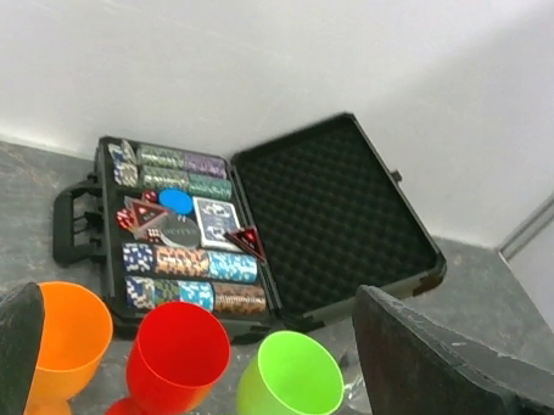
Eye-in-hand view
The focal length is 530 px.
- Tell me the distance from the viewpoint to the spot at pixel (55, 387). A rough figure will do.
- Approx. 375 millimetres
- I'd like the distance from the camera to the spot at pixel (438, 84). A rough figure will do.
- Approx. 881 millimetres
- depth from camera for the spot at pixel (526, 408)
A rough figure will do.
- Approx. 75 millimetres
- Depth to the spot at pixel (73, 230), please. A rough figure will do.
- Approx. 649 millimetres
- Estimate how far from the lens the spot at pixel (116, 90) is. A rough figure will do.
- Approx. 769 millimetres
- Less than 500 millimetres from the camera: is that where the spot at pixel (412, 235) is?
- No
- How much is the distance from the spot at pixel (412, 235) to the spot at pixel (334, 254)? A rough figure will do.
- Approx. 102 millimetres
